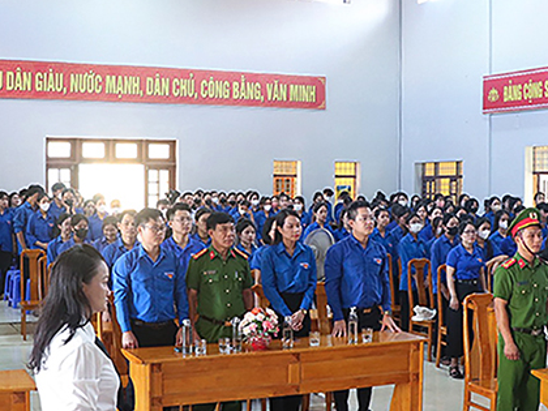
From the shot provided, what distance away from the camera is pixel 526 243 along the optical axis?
5.47 metres

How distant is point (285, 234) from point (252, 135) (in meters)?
11.2

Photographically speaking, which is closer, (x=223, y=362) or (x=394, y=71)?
(x=223, y=362)

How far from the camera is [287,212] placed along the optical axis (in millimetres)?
7117

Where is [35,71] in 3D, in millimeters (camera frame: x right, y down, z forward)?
(-4503, -2538, 15407)

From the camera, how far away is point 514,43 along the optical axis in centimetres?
1557

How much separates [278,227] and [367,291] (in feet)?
3.09

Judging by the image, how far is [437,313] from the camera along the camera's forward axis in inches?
336

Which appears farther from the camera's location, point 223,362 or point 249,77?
point 249,77

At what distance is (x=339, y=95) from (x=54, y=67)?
6273mm

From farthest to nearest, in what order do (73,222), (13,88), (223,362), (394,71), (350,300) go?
1. (394,71)
2. (13,88)
3. (73,222)
4. (350,300)
5. (223,362)

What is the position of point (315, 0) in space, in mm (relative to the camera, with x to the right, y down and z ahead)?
(898, -4485, 17990)

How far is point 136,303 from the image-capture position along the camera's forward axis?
224 inches

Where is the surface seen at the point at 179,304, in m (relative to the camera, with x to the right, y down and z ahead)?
(-0.68, 0.71, 5.82)

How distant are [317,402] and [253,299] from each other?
1.45 metres

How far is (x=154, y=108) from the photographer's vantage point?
1652 cm

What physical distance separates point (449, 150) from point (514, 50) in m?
2.61

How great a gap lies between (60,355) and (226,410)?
3436 millimetres

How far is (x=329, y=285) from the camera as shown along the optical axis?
20.8 feet

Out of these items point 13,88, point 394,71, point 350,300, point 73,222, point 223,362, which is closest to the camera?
point 223,362

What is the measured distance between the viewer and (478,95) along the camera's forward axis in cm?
1638

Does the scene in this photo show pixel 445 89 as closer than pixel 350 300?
No

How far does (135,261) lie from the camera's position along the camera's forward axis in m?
5.70
